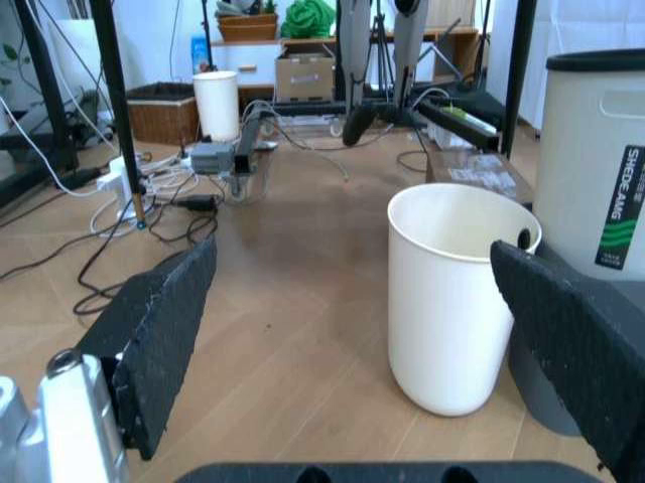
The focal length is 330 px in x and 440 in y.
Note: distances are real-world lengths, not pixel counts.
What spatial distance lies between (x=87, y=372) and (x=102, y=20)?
3.477 feet

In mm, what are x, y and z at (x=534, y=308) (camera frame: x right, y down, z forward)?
(66, 15, 99)

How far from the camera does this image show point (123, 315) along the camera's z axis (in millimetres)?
78

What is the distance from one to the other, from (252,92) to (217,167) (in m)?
0.97

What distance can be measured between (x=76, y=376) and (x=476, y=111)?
7.052ft

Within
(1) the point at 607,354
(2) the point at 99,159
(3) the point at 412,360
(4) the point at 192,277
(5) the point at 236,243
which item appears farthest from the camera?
(2) the point at 99,159

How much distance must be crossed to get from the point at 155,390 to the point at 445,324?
0.46 meters

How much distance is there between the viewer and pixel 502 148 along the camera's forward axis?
3.470 feet

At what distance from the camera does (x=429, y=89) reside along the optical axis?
6.452 feet

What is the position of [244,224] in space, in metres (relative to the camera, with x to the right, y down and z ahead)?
(-0.261, -0.052, 1.127)

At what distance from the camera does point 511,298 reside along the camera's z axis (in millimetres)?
111

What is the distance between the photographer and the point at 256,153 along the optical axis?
172.6cm

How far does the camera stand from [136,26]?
2.33 metres

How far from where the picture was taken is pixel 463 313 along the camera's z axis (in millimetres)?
461

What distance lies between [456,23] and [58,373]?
2.48 metres

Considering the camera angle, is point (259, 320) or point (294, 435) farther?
point (259, 320)

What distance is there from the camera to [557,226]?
0.46 metres

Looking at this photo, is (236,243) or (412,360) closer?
(412,360)

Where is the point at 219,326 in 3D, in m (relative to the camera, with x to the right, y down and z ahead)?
(-0.233, 0.141, 0.753)

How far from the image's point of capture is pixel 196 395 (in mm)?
614

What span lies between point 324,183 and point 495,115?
113.0 cm

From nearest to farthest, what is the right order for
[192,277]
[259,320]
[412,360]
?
[192,277] < [412,360] < [259,320]

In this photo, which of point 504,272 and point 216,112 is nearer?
point 504,272
